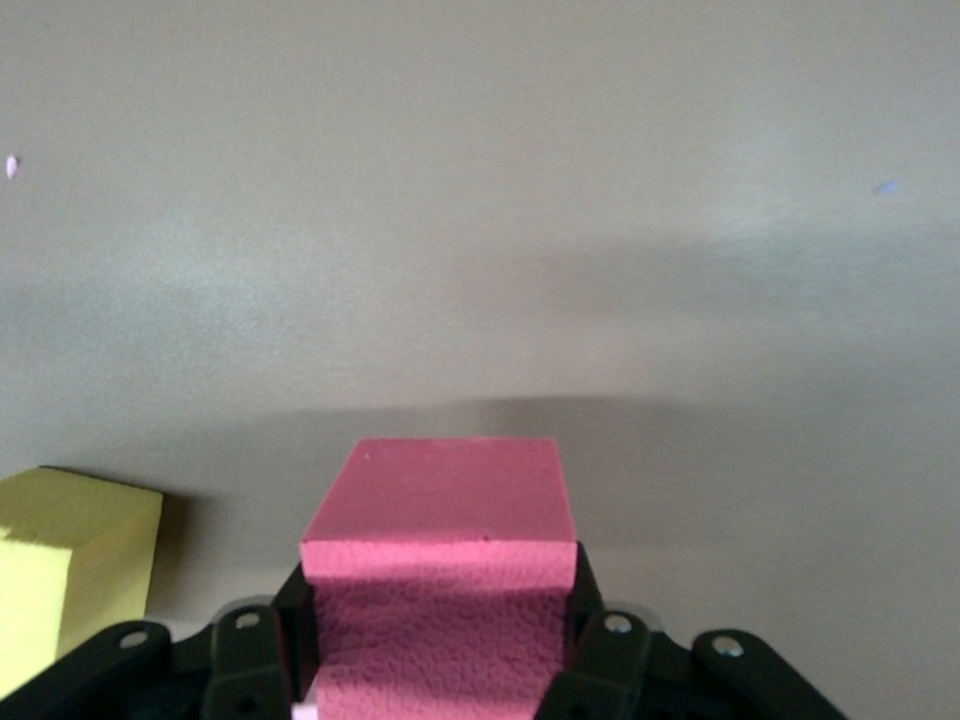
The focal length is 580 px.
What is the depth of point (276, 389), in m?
0.25
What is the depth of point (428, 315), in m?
0.25
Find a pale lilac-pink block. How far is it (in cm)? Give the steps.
Position in the image: (438, 548)
Edges: (308, 579), (573, 579)
Apparent span = 573 − 308 = 265 px
Physical span ≈ 6.0 cm
Distance = focal length × physical span / apparent span = 580 × 6.0 / 265 = 13.1 cm
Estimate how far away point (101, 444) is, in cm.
25.6
